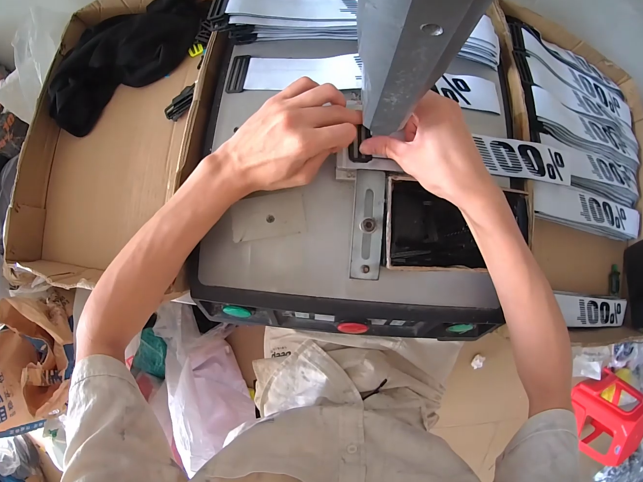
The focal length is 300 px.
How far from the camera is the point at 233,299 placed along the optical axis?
1.080 feet

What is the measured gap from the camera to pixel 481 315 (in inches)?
12.32

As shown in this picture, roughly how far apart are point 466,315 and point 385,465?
0.643 feet

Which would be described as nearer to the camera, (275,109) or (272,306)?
(275,109)

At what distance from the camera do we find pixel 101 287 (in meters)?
0.239

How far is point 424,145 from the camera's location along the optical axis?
0.235 metres

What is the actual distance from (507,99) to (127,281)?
20.17 inches

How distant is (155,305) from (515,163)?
17.60 inches

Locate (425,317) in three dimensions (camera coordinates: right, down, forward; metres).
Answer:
(0.124, 0.090, 0.334)

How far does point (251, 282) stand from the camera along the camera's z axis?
31.2 cm

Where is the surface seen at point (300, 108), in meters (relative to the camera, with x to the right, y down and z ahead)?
(-0.017, -0.113, 0.238)

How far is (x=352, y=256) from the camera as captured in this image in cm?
29.1

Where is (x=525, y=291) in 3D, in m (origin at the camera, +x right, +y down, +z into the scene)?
(0.187, 0.043, 0.224)

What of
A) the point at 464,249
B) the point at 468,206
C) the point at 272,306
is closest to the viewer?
the point at 468,206

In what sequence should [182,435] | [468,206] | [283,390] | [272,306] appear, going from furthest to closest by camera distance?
1. [182,435]
2. [283,390]
3. [272,306]
4. [468,206]

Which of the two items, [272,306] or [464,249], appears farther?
[272,306]

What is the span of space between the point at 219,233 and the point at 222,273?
43 millimetres

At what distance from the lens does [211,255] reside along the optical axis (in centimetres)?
31.2

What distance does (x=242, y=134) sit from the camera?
10.25 inches

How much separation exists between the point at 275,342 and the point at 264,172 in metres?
0.338

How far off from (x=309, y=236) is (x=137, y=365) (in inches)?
40.20

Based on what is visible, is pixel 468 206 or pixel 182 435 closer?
pixel 468 206

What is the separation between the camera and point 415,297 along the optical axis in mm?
312
